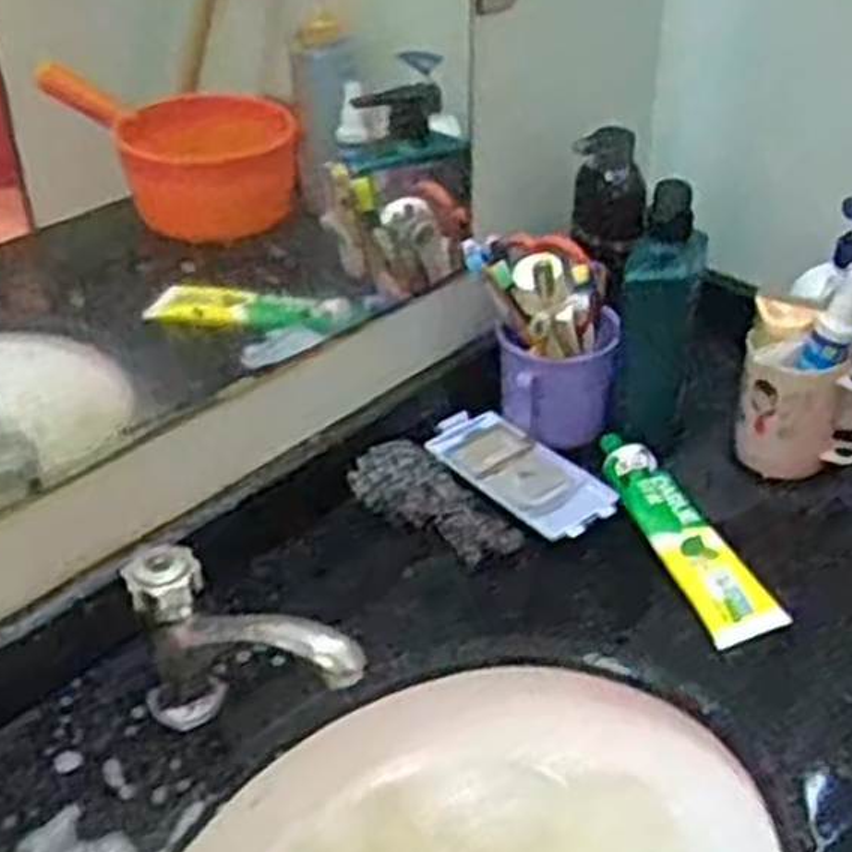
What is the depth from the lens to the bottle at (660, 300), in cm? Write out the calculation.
Edges: (679, 178), (636, 442)
True size parallel to the image plane ≈ 20.1 cm
Size in pixels = √((679 − 636)² + (442 − 178)²) = 267 px
Focal length ≈ 1180 px
Depth = focal length × true size / size in pixels = 1180 × 20.1 / 267 = 88.8 cm
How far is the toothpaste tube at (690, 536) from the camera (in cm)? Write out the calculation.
Edges: (598, 443), (762, 636)
True size parallel to the image plane ≈ 18.0 cm
Size in pixels = √((762 − 598)² + (636 − 443)²) = 253 px
Depth = focal length × true size / size in pixels = 1180 × 18.0 / 253 = 84.0 cm
